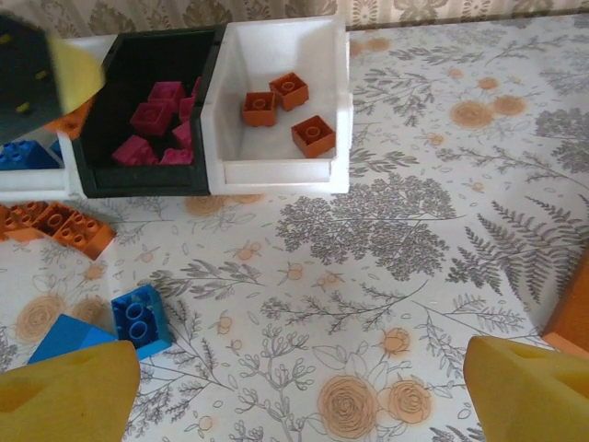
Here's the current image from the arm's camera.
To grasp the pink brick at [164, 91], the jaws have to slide left.
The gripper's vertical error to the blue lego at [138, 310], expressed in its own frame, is 0.110 meters down.
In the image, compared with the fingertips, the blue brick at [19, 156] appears higher.
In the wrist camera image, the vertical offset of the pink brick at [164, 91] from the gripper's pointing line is 0.033 meters up.
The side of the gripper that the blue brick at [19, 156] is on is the left.
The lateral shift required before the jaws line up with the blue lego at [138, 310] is 0.124 meters to the left.
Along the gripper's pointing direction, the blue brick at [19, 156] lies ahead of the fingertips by 0.272 meters.
